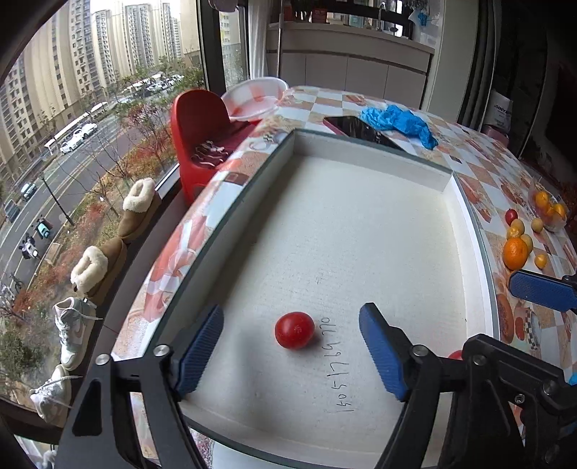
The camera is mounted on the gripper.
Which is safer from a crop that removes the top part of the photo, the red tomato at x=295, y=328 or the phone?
the red tomato

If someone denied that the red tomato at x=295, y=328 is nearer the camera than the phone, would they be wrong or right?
wrong

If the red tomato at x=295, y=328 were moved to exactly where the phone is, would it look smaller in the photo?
yes

